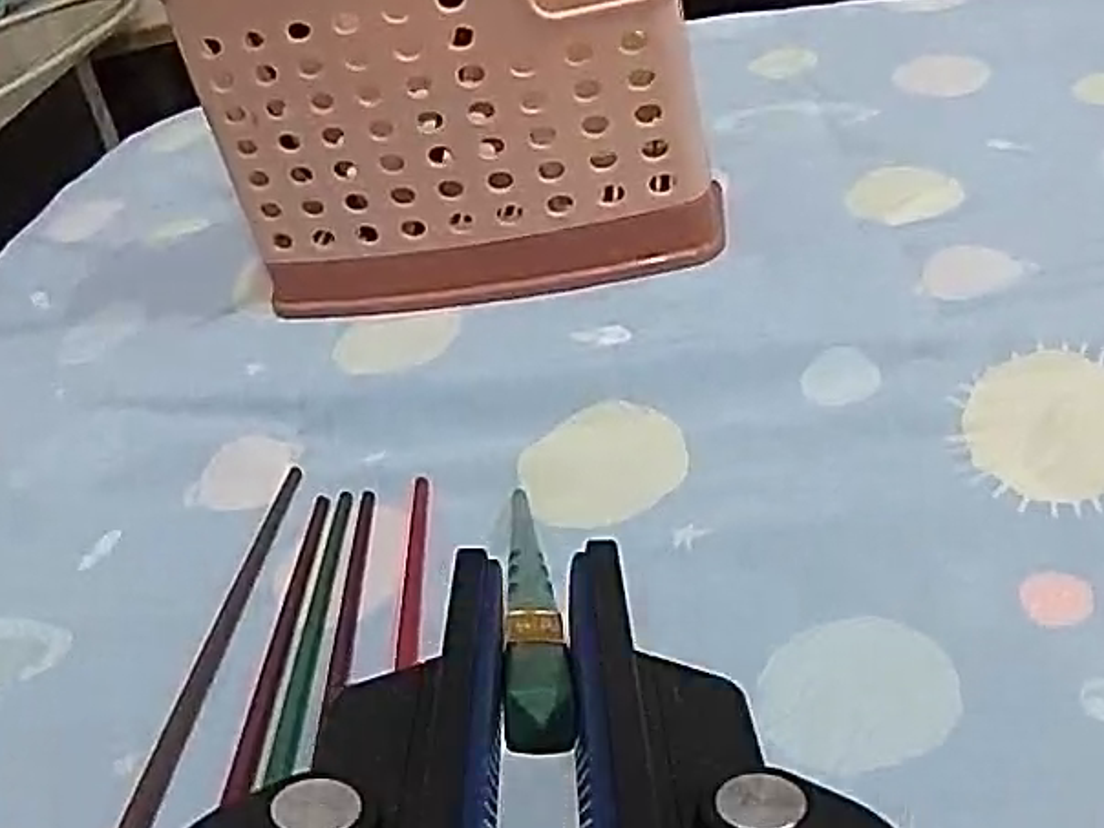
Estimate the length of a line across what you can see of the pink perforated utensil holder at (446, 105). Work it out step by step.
Physical size ≈ 17.8 cm
Edges: (218, 139), (687, 52)
Size in pixels = √((687 − 218)² + (139 − 52)²) = 477 px
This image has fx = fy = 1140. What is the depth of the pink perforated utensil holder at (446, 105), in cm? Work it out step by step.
Depth = focal length × physical size / size in pixels = 1140 × 17.8 / 477 = 42.5 cm
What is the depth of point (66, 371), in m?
0.461
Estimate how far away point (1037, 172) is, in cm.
41.6
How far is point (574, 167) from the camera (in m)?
0.405
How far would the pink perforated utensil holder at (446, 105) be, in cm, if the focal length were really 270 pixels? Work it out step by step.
Depth = focal length × physical size / size in pixels = 270 × 17.8 / 477 = 10.1 cm
